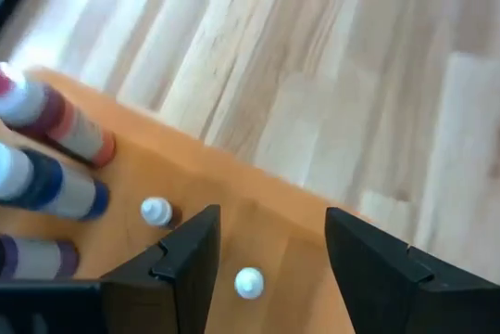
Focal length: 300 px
If a laser pointer held at the white cap located at (250,277) put its dot on the bottle located at (31,107), in which direction across the image was it shining, right or left?
=> left
With only leftward moves allowed in the camera's view, which of the white cap located at (250,277) or the bottle located at (31,107) should be moved to close the gap between them?
=> the white cap
Suppose the image is a map with north at the top. Is the white cap located at (250,277) north of the bottle located at (31,107)?
=> no
